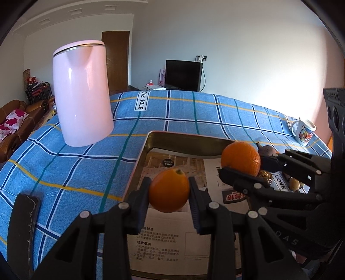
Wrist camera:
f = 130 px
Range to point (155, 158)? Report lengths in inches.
~8.7 in
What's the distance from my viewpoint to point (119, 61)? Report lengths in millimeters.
~3273 mm
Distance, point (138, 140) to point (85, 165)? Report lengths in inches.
~4.5 in
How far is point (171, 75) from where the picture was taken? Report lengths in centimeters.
~180.6 cm
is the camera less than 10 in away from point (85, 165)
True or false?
true
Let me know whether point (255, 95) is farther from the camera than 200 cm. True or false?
false
